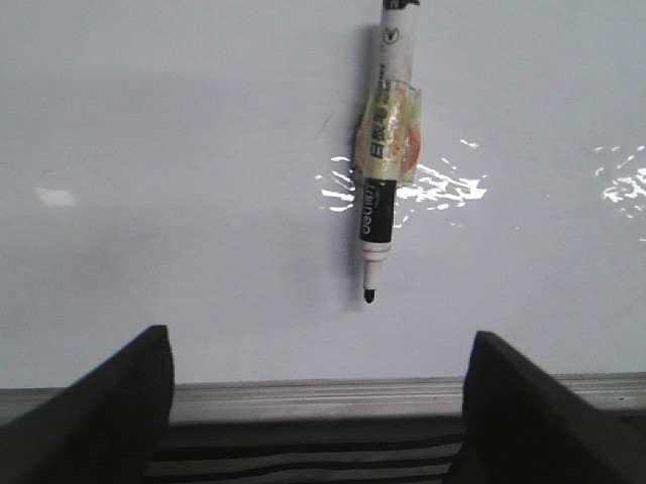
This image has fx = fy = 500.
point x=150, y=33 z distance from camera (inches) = 8.6
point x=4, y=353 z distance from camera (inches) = 9.2
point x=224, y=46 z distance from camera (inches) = 8.8
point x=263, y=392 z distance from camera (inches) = 9.6
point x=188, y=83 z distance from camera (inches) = 8.8
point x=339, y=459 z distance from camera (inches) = 9.8
